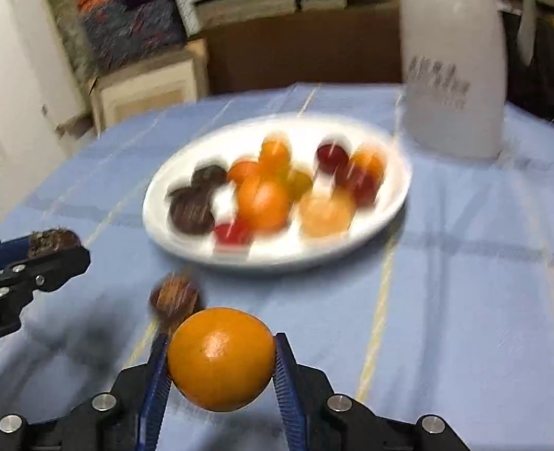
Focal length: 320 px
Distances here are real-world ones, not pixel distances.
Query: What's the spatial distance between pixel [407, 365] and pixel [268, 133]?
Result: Approximately 31.7 centimeters
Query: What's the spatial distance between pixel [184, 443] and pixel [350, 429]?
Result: Approximately 13.5 centimeters
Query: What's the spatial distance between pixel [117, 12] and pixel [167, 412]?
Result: Approximately 163.2 centimeters
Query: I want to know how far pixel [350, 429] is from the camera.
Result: Approximately 6.4 centimeters
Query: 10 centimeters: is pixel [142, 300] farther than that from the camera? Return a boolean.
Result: True
